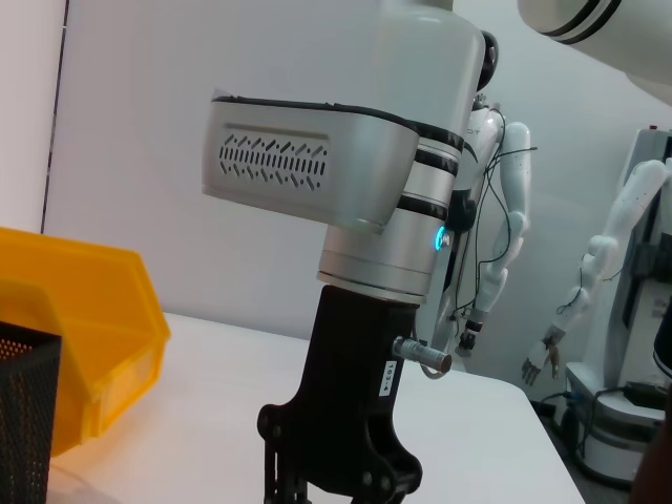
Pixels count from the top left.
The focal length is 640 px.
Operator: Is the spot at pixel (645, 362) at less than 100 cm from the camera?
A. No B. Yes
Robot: A
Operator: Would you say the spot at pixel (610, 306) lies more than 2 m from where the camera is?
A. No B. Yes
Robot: B
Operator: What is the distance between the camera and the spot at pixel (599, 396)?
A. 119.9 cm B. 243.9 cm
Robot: B
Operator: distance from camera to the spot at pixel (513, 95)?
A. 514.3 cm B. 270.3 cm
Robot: B
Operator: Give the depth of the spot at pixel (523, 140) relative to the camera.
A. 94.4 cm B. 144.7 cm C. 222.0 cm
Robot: C
